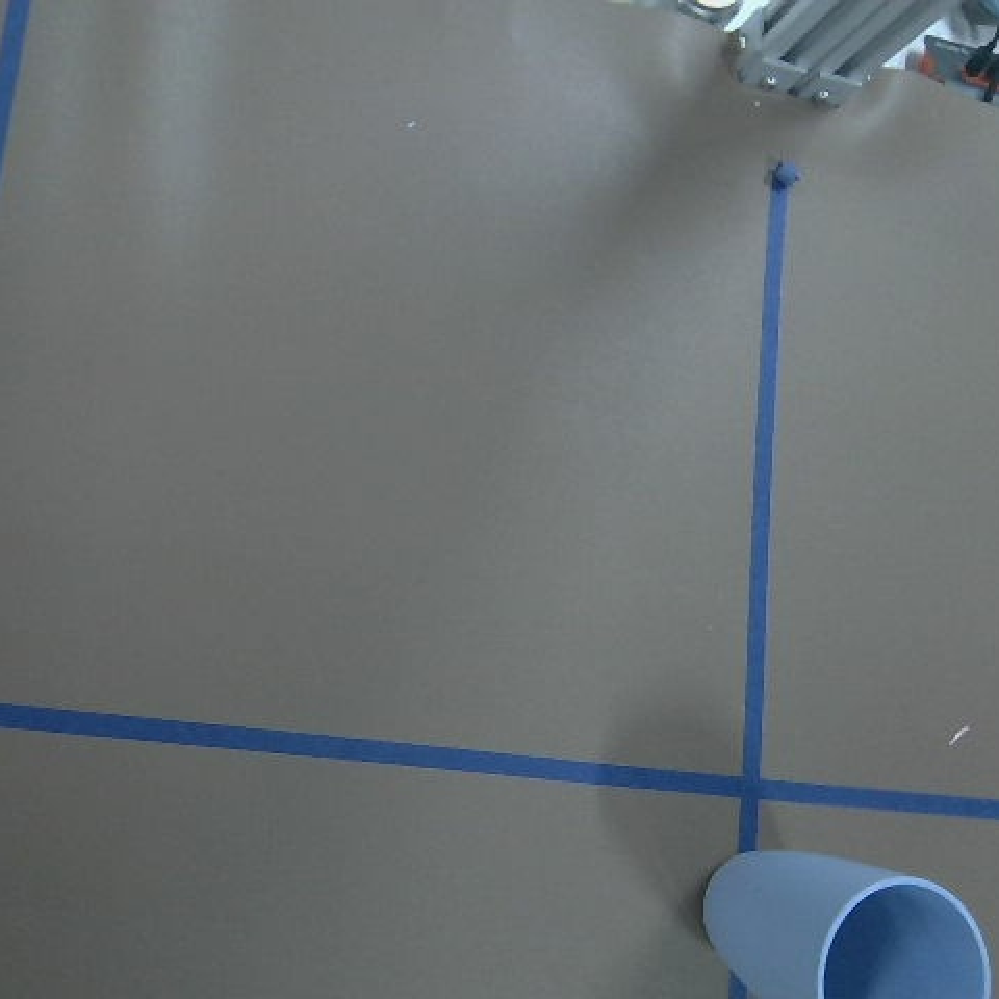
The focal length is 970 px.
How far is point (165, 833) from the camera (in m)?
0.419
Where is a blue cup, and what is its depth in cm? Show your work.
Position in the image: (804, 925)
Edge pixels: (706, 925), (975, 925)
Size in the image = 975 − 706 = 269 px
Physical size ≈ 11.1 cm
Distance from the camera = focal length × physical size / size in the image = 970 × 11.1 / 269 = 40.0 cm
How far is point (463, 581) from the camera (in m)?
0.461
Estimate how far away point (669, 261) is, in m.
0.507
